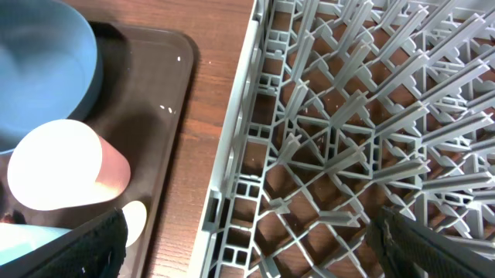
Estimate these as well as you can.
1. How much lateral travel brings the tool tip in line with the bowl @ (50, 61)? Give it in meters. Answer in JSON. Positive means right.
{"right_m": -0.26}
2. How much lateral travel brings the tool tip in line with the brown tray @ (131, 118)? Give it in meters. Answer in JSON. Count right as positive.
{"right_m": -0.14}
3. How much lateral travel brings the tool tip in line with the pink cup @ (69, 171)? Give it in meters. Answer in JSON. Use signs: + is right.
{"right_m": -0.14}
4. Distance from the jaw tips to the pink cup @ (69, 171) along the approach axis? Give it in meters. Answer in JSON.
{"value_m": 0.10}
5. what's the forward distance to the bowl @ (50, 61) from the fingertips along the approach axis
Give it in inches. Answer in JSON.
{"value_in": 11}
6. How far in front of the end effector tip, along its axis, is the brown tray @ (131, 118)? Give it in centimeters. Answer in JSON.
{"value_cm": 22}
